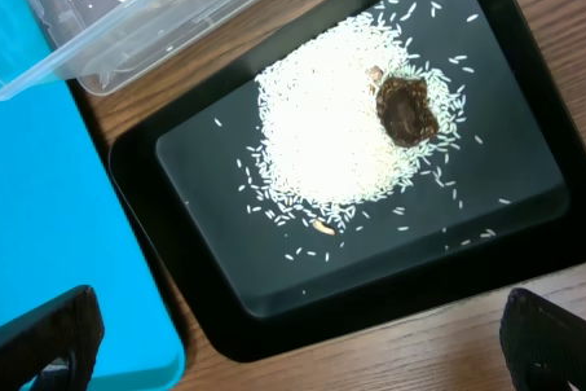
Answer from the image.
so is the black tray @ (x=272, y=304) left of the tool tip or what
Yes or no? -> Yes
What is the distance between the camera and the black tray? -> Approx. 13.0 inches
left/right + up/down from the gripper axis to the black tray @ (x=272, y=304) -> Left: 0.9 inches, then down: 6.8 inches
